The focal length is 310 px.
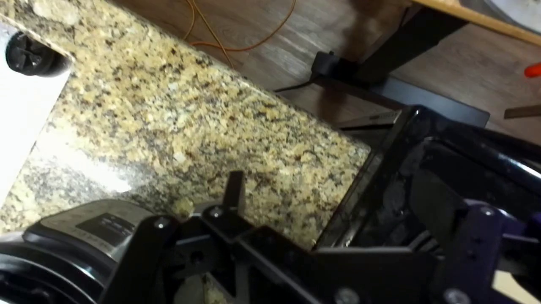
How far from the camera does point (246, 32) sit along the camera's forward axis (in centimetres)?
124.4

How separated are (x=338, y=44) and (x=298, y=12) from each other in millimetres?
207

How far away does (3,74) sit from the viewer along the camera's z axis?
57.4 cm

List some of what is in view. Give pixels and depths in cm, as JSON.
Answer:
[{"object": "granite counter", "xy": [177, 127], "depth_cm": 40.6}, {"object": "shiny steel pressure cooker", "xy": [101, 237], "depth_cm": 26.6}]

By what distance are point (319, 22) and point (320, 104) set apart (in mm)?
325

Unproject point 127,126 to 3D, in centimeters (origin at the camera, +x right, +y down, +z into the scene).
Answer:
(-19.1, -3.5, 41.0)

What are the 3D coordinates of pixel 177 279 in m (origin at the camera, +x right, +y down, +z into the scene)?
(-0.034, 0.046, 0.111)

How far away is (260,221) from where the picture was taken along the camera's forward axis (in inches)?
16.01

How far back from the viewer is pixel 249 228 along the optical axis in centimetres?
10.3

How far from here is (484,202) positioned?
33.6 cm

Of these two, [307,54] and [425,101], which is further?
[307,54]

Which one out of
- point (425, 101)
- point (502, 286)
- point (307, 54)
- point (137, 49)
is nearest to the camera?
point (502, 286)

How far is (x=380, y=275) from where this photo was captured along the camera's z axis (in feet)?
0.287

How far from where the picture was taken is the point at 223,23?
4.084ft

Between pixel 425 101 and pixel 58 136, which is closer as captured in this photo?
pixel 58 136

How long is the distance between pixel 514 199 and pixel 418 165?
10.7cm

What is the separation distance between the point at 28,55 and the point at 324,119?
94.9 cm

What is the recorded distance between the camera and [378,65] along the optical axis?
0.815 meters
